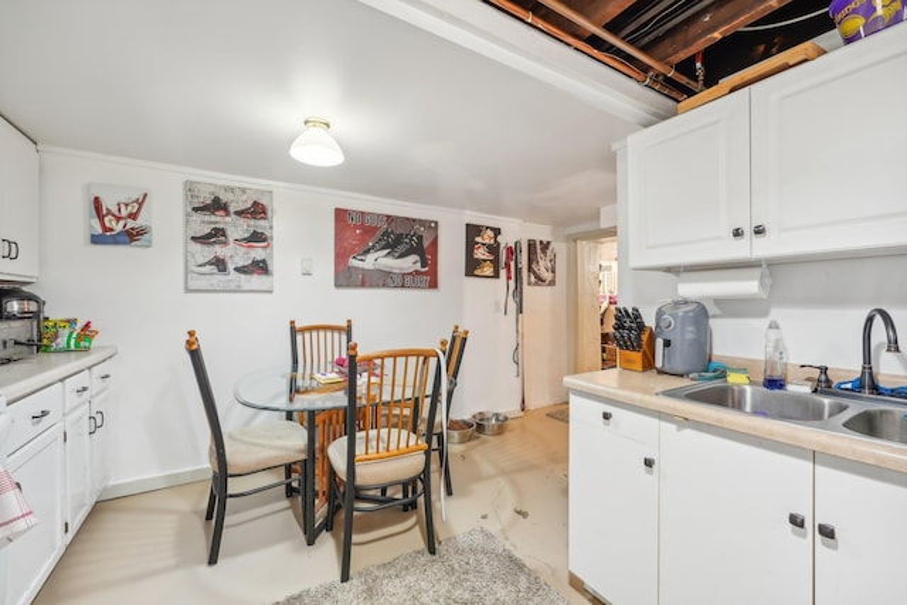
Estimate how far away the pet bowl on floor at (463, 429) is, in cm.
332.8
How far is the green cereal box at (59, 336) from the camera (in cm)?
215.4
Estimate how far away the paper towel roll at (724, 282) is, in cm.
158.0
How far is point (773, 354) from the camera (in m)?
1.534
